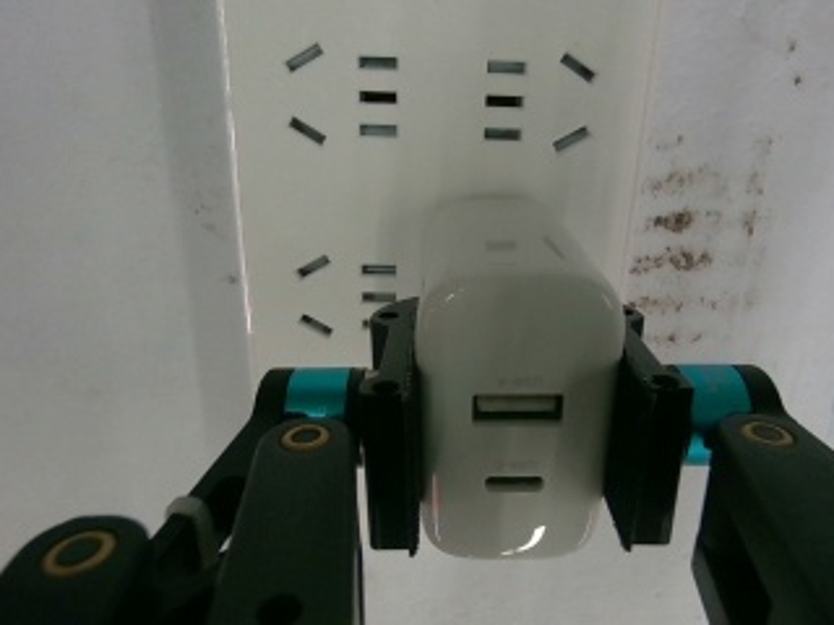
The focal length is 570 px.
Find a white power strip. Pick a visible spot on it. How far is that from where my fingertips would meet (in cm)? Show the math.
Where the fingertips would meet: at (487, 344), depth ≈ 11.2 cm
White power strip: at (418, 102), depth ≈ 11.2 cm
Ahead = object depth − fingertip depth = 11.2 − 11.2 = 0.0 cm
Right of the fingertips ≈ -1.4 cm
Down from the fingertips ≈ -4.8 cm
Distance = √(ahead² + right² + down²) = √(0.0² + (-1.4)² + (-4.8)²) = 5.0 cm
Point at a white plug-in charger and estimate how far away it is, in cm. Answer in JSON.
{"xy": [522, 313], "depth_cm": 7.8}
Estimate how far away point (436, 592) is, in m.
0.19
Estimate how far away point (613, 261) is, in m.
0.12
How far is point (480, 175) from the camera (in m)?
0.12
